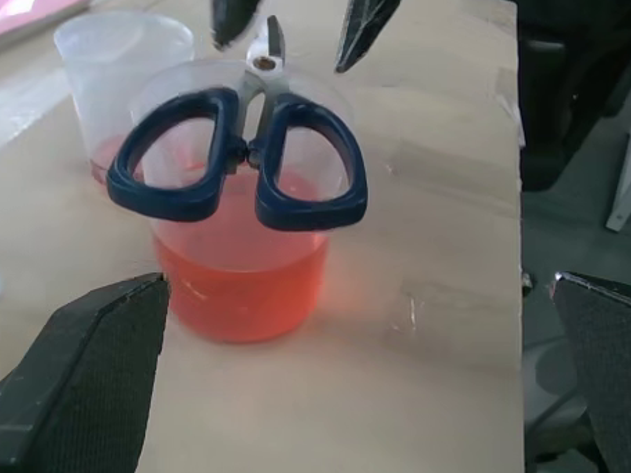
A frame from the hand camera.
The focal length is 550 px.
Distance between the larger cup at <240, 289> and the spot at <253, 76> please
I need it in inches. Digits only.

3.4

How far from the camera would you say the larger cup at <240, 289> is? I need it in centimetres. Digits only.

22.9

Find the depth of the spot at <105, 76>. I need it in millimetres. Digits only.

294

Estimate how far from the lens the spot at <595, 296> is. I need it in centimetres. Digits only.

8.8

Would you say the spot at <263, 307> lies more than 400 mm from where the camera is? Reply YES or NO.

NO.

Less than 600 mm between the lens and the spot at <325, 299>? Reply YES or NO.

YES.

